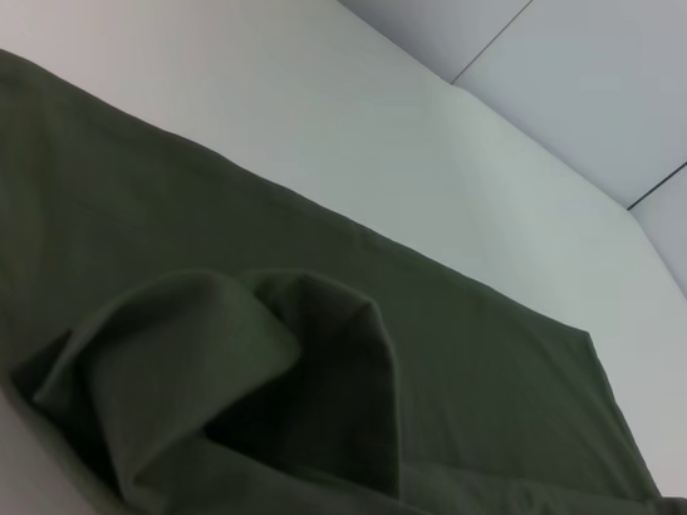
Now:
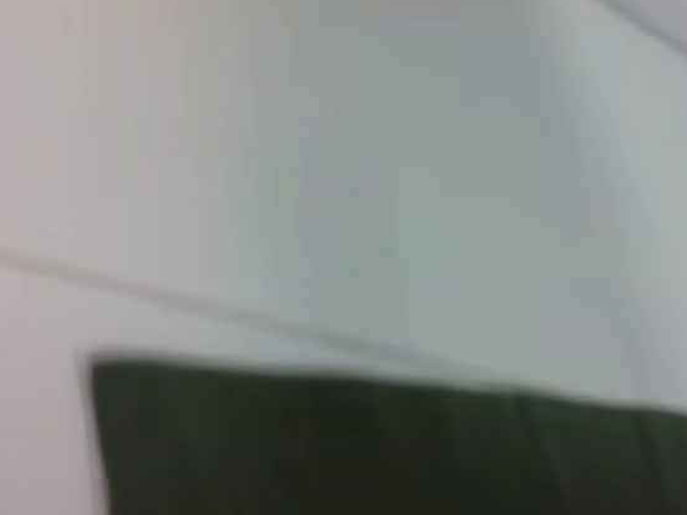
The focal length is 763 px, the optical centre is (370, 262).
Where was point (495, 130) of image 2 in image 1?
[414, 208]
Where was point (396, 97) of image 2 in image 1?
[315, 162]
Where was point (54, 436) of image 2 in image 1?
out of view
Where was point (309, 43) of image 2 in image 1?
[228, 99]
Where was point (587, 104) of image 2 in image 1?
[499, 200]
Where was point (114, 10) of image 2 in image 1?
[19, 32]
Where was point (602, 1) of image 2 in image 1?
[508, 117]
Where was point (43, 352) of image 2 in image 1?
out of view
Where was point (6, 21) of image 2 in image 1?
out of view
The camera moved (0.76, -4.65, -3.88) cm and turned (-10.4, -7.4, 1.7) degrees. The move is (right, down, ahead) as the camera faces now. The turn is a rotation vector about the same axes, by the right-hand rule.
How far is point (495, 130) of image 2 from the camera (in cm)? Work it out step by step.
In image 1: (414, 208)
Lens distortion: small
Without the rotation = (414, 208) rotated by (10.4, 7.4, -1.7) degrees = (514, 60)
Disparity in y = 60 - 130 = -70 px
Pixels from centre = 60 - 262 = -202 px
Depth = (focal length · move down - pixels from centre · move ahead) / disparity = (763 · (-4.65) - (-202) · (-3.88)) / (-70) = (-3547.95 - 783.76) / (-70) = -4331.71 / (-70) = 61.9 cm
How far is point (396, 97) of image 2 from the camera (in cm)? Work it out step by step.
In image 1: (315, 162)
Lens distortion: small
Without the rotation = (315, 162) rotated by (10.4, 7.4, -1.7) degrees = (409, 16)
Disparity in y = 16 - 97 = -81 px
Pixels from centre = 16 - 262 = -246 px
Depth = (focal length · move down - pixels from centre · move ahead) / disparity = (763 · (-4.65) - (-246) · (-3.88)) / (-81) = (-3547.95 - 954.48) / (-81) = -4502.43 / (-81) = 55.6 cm
